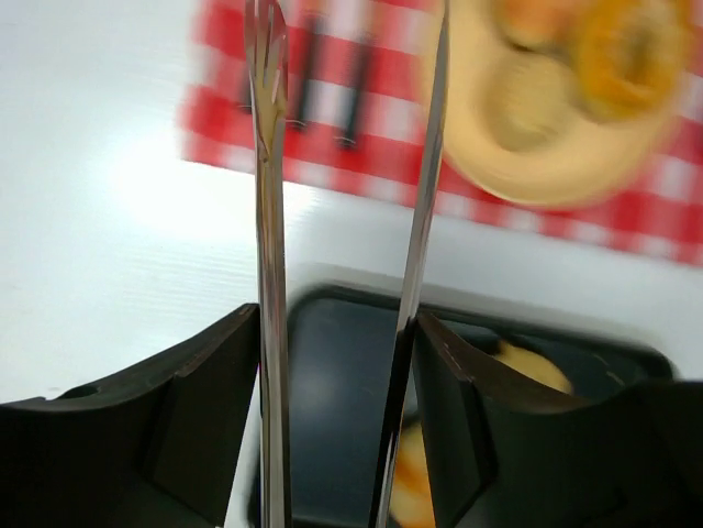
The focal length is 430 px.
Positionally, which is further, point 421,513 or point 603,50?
point 421,513

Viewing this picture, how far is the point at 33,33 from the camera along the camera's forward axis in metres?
0.313

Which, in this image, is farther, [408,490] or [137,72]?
[408,490]

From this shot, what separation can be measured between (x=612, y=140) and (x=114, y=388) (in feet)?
1.209

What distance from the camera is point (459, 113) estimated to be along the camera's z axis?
322 mm

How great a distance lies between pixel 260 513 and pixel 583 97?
0.422 metres

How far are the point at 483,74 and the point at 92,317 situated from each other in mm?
363

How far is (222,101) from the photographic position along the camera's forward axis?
0.317 m

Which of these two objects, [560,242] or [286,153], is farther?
[560,242]

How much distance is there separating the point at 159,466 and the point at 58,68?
1.164ft

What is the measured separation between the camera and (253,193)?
13.32 inches

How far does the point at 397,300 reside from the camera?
352mm

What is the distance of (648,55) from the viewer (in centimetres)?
30.2

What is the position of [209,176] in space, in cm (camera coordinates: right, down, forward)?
(-11.1, -7.1, 33.4)

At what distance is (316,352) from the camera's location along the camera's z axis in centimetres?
36.0

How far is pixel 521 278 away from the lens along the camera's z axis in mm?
357

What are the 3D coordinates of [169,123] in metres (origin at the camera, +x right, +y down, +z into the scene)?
(-0.139, -0.110, 0.327)
